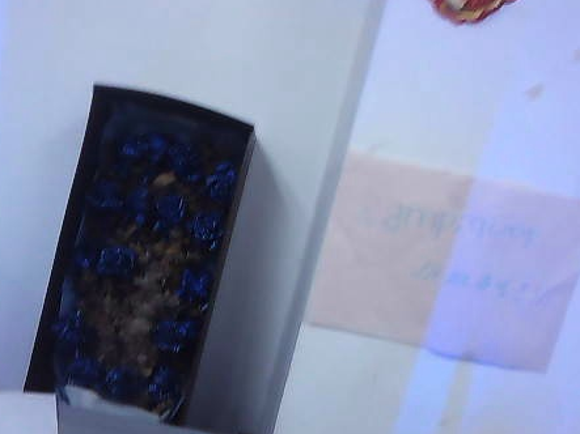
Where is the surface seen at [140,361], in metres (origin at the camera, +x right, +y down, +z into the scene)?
(-0.194, 0.188, 0.768)

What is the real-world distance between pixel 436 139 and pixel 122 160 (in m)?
0.41

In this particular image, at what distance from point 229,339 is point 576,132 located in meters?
0.55

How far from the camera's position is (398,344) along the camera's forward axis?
28.61 inches

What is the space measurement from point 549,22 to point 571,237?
9.49 inches

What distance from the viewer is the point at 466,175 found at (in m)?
0.69

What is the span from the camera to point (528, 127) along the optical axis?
679mm

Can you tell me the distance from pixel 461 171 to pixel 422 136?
0.06 meters

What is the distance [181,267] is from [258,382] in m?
0.25

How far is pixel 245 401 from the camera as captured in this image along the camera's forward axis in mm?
939

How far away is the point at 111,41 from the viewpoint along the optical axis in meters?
0.83

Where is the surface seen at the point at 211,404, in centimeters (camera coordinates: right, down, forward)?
(-12.4, 29.7, 93.8)

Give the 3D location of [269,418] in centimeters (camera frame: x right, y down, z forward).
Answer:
(-2.9, 27.6, 81.4)

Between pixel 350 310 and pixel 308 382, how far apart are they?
106 mm

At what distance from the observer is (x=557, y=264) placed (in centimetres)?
71.1

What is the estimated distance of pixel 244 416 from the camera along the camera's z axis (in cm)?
94.3

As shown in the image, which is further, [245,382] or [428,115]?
[245,382]

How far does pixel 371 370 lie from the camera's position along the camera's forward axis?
73.3 centimetres

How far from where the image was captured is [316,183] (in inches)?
34.44
